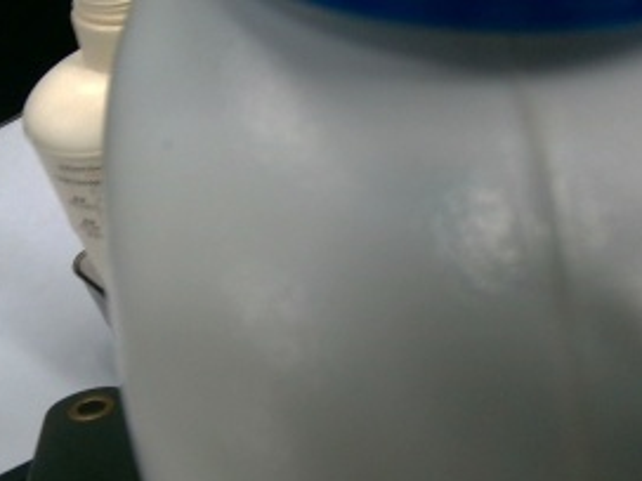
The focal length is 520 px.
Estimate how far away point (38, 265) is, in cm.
37.4
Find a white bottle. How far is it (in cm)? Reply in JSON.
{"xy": [64, 104], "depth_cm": 19.6}
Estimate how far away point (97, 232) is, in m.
0.23
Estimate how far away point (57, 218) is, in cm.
40.2
